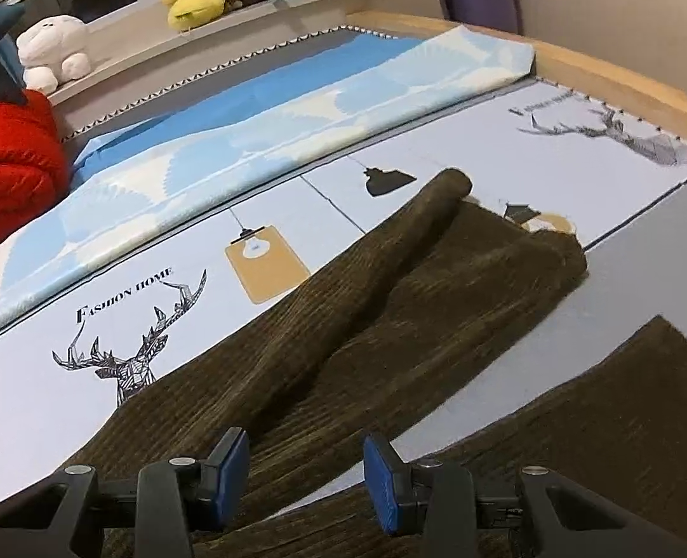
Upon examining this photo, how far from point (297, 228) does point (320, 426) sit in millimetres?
250

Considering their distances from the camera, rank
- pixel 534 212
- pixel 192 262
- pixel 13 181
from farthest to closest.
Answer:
pixel 13 181, pixel 192 262, pixel 534 212

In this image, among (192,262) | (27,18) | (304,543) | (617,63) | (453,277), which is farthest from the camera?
(27,18)

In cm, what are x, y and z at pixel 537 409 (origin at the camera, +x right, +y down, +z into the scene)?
(12.3, 7.9, 27.3)

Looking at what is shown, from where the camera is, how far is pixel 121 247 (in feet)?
1.800

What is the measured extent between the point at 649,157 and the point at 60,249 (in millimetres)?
787

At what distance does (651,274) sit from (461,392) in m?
0.201

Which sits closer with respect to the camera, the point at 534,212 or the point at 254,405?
the point at 254,405

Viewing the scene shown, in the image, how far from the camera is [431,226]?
0.412 meters

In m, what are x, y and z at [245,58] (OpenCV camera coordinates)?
(-0.251, -0.601, 1.171)

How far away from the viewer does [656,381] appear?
10.36 inches

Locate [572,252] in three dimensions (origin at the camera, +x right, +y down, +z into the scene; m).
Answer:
(0.187, -0.025, 0.358)

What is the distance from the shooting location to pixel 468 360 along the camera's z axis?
31.2cm

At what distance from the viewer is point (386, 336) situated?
34.5 centimetres

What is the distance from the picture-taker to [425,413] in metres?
0.297

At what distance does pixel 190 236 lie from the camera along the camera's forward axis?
1.765 ft

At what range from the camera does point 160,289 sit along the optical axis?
0.471 m

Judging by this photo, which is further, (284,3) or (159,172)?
(284,3)

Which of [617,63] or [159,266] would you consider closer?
[159,266]

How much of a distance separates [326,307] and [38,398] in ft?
0.984

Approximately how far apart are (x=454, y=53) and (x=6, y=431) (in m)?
0.858

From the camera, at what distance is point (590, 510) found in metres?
0.072

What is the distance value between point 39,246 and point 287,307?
501 mm
